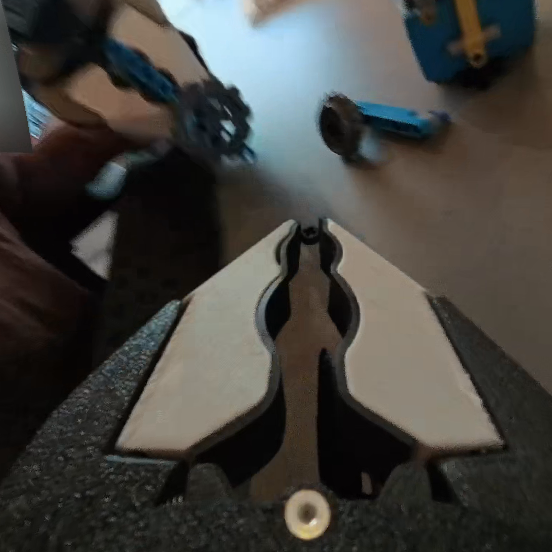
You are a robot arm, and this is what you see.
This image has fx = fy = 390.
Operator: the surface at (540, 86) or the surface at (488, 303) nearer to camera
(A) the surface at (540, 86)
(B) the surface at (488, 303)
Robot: B
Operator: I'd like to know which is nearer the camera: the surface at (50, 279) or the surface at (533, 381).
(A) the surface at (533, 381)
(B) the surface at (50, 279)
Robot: A
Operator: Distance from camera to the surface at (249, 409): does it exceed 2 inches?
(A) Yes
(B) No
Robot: A
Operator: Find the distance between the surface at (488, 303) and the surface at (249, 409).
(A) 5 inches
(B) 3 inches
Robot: A
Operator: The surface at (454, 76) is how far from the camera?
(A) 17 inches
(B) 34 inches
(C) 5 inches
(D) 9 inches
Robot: D
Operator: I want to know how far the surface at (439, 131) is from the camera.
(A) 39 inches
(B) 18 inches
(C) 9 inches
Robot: C
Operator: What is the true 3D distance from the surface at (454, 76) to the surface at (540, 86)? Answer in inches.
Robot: 2 inches
